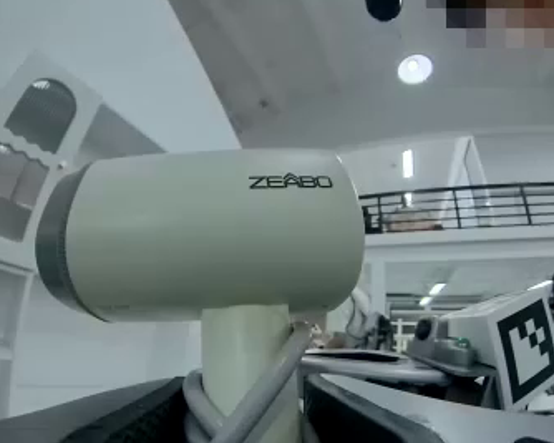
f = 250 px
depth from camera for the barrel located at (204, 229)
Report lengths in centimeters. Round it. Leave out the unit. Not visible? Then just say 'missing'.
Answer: 7
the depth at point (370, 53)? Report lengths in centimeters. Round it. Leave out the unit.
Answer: 422
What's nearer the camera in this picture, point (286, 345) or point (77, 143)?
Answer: point (286, 345)
